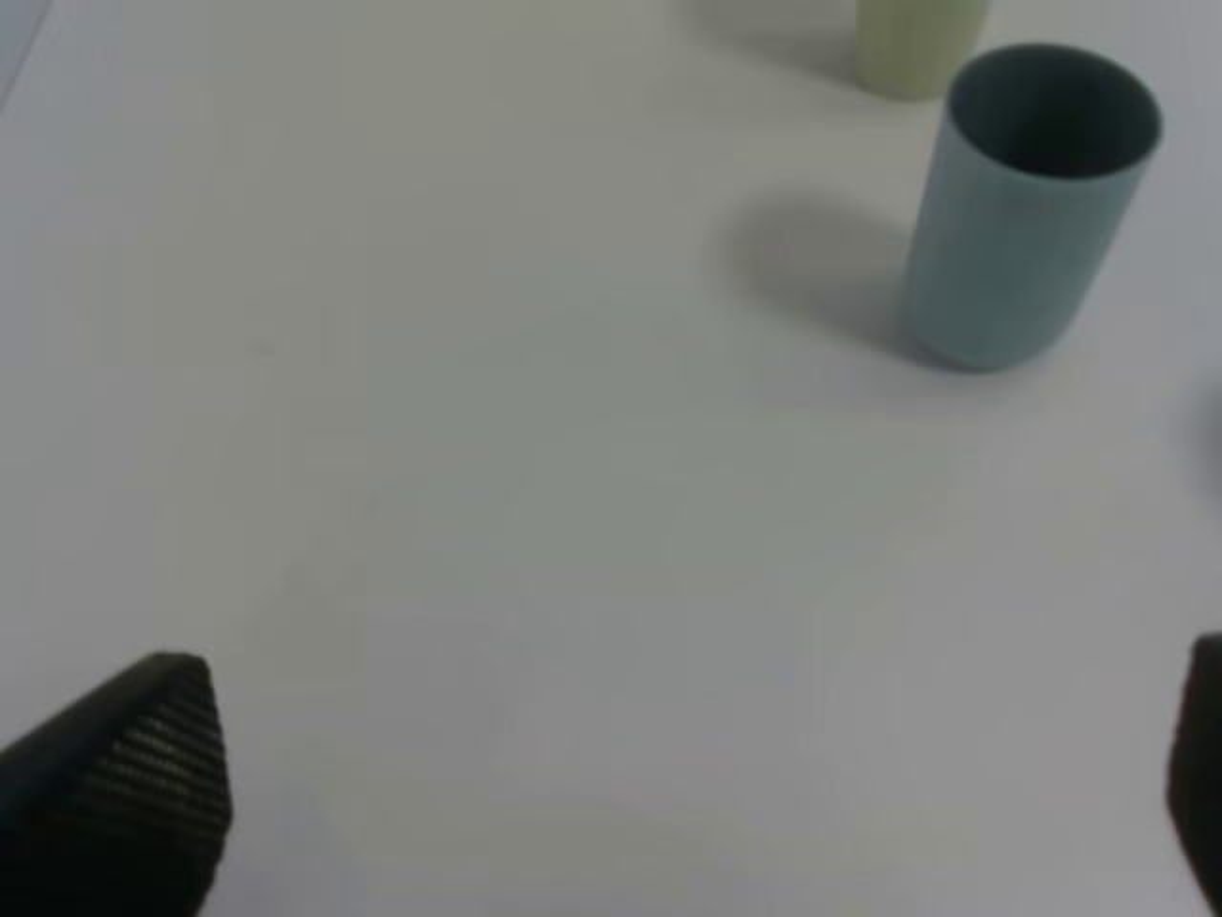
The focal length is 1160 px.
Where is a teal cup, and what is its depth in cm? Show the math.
Pixel: (1022, 201)
Edges: (930, 165), (1108, 249)
Size in the image = √((1108 - 930)² + (249 - 165)²) = 197 px
Physical size ≈ 6.7 cm
Depth = focal length · physical size / size in the image = 1160 · 6.7 / 197 = 39.5 cm
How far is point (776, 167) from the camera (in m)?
0.524
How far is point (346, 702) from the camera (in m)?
0.370
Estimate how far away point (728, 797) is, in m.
0.348
